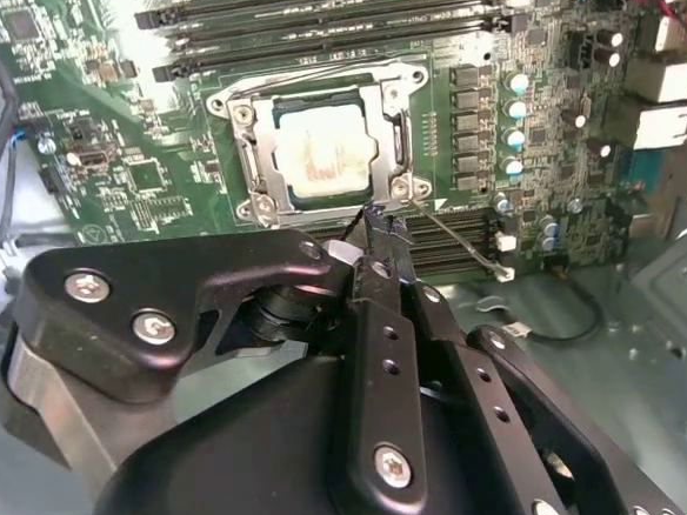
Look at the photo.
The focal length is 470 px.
- Where along the depth axis is the cpu cover at (395, 131), counting from the camera?
(A) 22.1 centimeters
(B) 11.5 centimeters
- A
- What's the distance from my viewpoint to point (549, 512)?
(A) 4.3 centimeters
(B) 6.5 centimeters
- B
- Guess how far point (451, 320) is from the lens.
(A) 23.5 centimeters
(B) 92.6 centimeters
(C) 46.6 centimeters
(D) 11.8 centimeters
- D
- What depth does the camera see point (19, 218) at?
(A) 15.0 centimeters
(B) 4.9 centimeters
(C) 8.5 centimeters
(D) 26.2 centimeters
- D
- Is the camera more than 50 centimeters away from the locking lever at (464, 243)?
(A) Yes
(B) No
- B
- Camera-to-point (125, 321) range?
(A) 4.4 centimeters
(B) 2.9 centimeters
(C) 1.9 centimeters
(D) 6.7 centimeters
- D
